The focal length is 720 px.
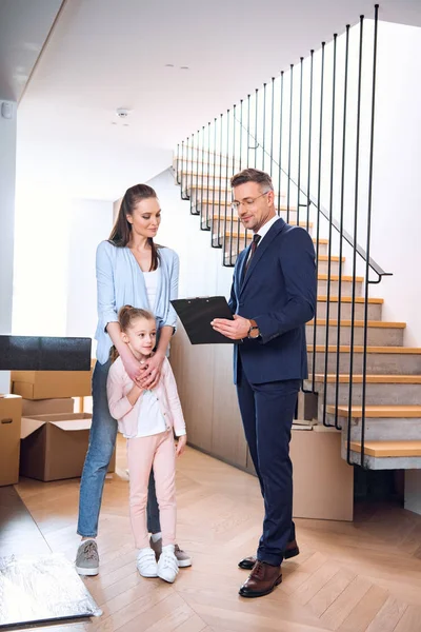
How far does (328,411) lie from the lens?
343 centimetres

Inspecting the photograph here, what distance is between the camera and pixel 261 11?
337 cm

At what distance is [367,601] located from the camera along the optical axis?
2.51 m

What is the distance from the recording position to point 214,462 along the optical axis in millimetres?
5098

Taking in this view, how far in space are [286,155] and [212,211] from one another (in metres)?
0.73

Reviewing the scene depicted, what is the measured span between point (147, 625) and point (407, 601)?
927mm

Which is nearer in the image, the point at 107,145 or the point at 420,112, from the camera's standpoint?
the point at 420,112

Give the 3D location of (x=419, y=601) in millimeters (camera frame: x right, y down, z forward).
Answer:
(728, 996, 2525)

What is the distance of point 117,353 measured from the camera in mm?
2674

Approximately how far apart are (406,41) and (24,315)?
5909 millimetres

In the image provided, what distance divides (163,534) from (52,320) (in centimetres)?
649

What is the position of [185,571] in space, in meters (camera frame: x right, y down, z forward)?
(-0.09, 0.97, 2.74)

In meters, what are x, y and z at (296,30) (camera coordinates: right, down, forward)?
(0.43, -1.42, 3.60)

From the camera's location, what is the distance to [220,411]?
5.31 m

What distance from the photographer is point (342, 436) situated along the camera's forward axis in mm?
3301

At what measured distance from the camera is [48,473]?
422 cm

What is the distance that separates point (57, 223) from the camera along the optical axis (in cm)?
902

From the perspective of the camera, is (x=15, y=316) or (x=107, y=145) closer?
(x=107, y=145)

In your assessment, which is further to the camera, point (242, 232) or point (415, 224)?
point (242, 232)

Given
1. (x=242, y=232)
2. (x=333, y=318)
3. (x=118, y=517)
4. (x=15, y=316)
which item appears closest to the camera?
(x=118, y=517)

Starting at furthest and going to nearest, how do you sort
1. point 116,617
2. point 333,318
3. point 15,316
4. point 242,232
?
point 15,316, point 242,232, point 333,318, point 116,617

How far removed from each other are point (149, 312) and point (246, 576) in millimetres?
1062

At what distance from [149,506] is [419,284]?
207cm
